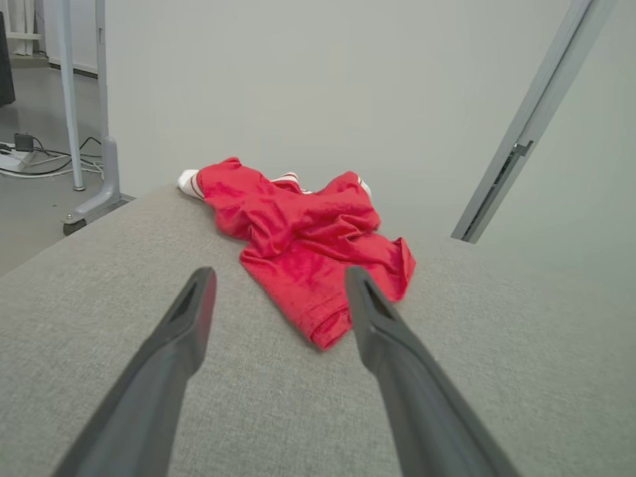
3D dist the point at (627, 103) to the point at (351, 142): 558 mm
3D dist the point at (580, 399) to the point at (516, 207): 649 mm
3D dist the point at (116, 348) to the point at (142, 322): 26 mm
estimated depth of the point at (516, 207): 816 mm
the point at (580, 399) range from camera: 258 mm
camera range to the point at (627, 103): 690 mm
